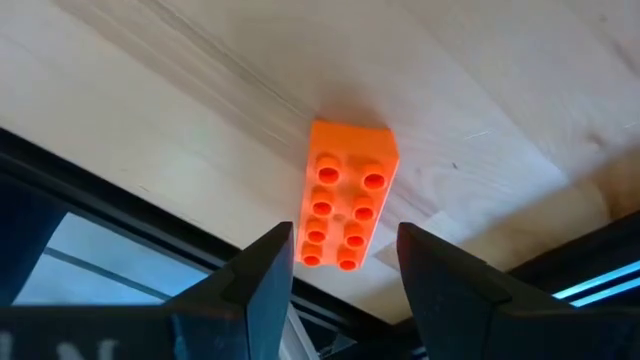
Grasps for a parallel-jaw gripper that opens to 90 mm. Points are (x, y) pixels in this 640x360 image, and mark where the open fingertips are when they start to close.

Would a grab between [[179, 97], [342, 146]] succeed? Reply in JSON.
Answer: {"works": false, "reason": "finger_hits_object"}

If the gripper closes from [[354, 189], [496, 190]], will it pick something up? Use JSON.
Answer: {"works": false, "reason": "finger_hits_object"}

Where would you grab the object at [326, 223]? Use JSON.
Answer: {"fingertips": [[278, 182], [398, 197]]}

